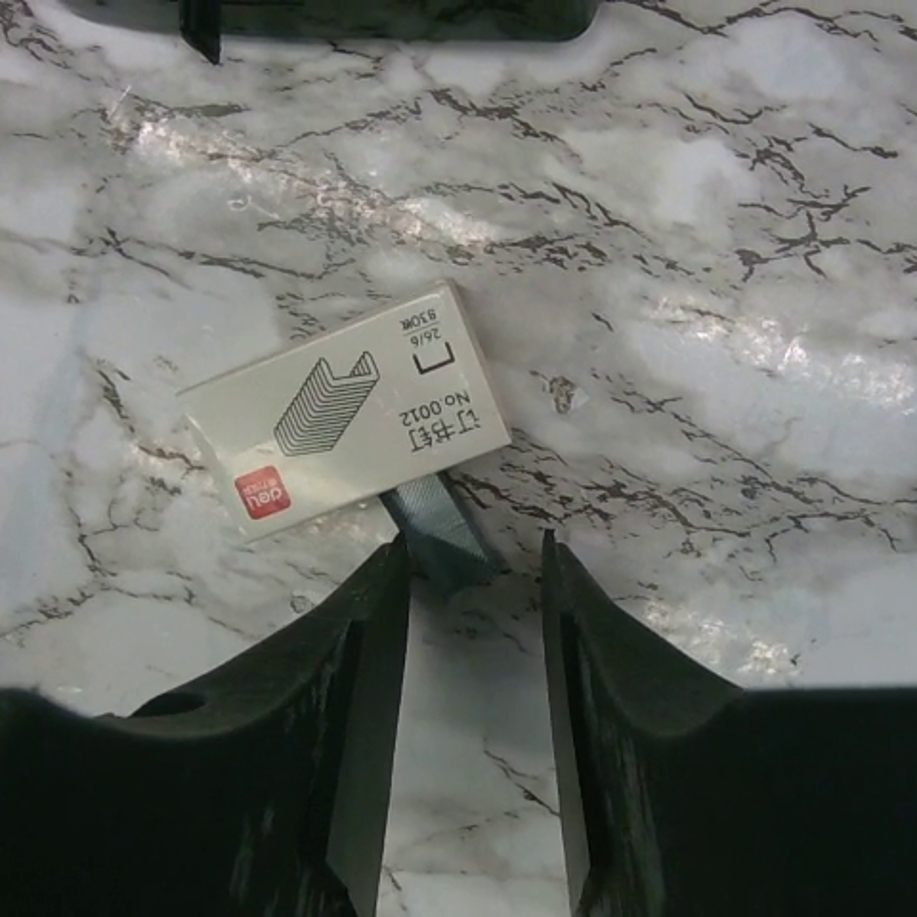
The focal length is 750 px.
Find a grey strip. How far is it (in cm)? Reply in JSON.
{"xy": [442, 530], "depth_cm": 15.0}
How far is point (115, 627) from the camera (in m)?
0.16
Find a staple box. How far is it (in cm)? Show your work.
Pixel: (346, 421)
Opposite edges: (212, 471), (483, 361)
Size in the image = √((483 - 212)² + (471 - 361)²) = 292 px
Real size ≈ 5.4 cm
Distance = focal length × real size / size in the image = 750 × 5.4 / 292 = 13.9 cm
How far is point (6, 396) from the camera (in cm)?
15.3
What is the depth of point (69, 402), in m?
0.15
